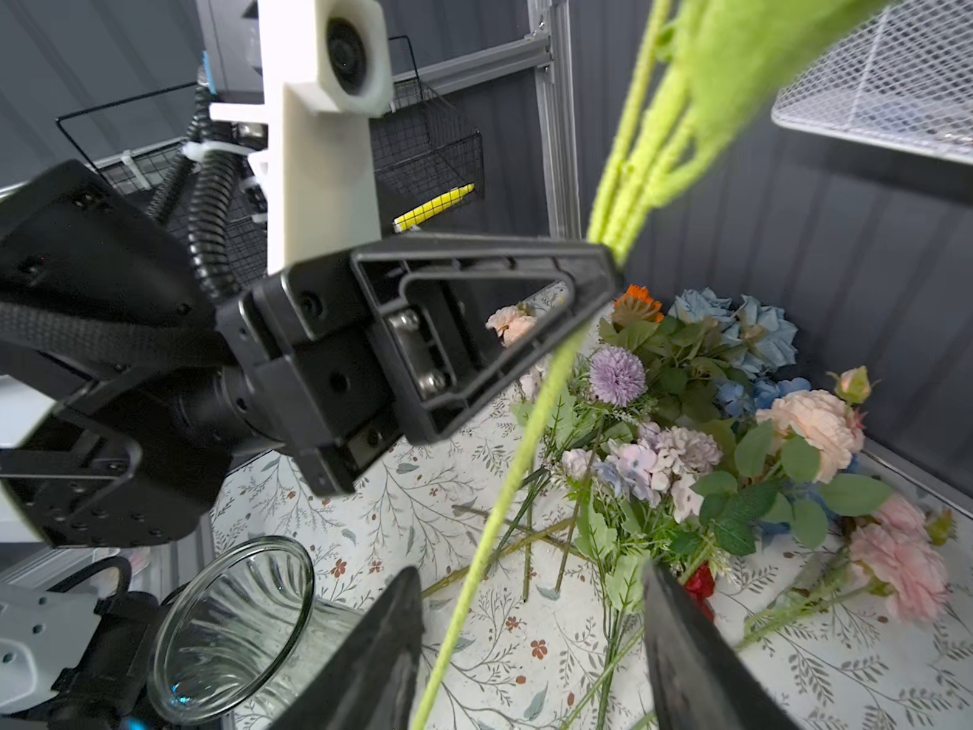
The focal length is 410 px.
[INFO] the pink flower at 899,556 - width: 47 mm
